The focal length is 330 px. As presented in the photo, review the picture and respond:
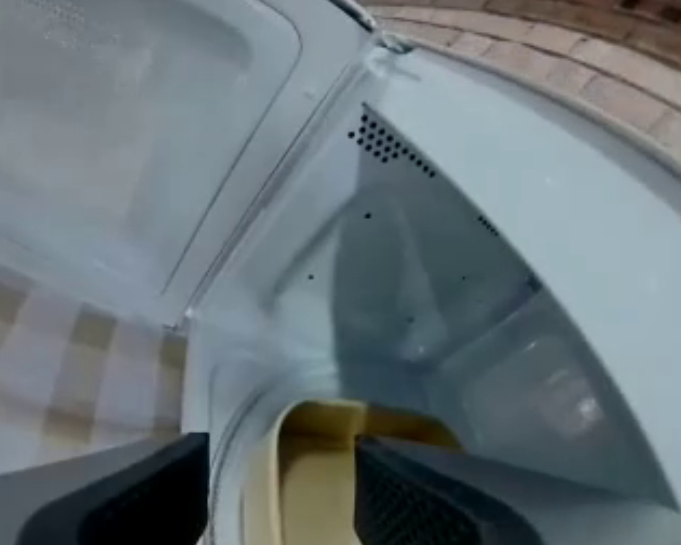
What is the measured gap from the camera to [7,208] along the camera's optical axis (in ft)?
0.473

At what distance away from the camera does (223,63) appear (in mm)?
127

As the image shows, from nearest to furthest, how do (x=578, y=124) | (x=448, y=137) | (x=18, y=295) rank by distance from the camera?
1. (x=578, y=124)
2. (x=448, y=137)
3. (x=18, y=295)

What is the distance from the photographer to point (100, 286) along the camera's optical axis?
0.640 ft

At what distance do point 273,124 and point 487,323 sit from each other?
10.91 inches

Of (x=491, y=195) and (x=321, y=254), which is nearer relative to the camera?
(x=491, y=195)

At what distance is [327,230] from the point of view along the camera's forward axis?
0.677ft

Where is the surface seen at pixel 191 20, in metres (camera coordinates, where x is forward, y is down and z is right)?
(0.111, -0.110, -0.061)

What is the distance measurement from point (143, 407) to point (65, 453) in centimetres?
6.2

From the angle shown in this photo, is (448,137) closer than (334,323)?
Yes

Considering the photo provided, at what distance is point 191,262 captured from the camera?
0.196 meters

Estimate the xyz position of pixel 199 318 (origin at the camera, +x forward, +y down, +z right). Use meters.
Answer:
(0.226, 0.035, -0.104)

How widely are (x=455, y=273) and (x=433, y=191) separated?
0.102m

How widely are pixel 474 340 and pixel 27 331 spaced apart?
396 mm

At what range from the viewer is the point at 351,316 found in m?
0.285

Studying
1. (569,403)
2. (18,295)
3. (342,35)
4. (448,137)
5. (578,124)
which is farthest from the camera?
(569,403)

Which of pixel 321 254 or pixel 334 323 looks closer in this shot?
pixel 321 254

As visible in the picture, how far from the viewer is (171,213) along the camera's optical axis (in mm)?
172

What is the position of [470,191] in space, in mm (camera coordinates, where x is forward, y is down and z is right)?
(84, -21, 35)

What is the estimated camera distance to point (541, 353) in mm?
293

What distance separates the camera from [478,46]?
0.567 m

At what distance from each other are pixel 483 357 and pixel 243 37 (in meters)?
0.344

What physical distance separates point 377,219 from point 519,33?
569 mm
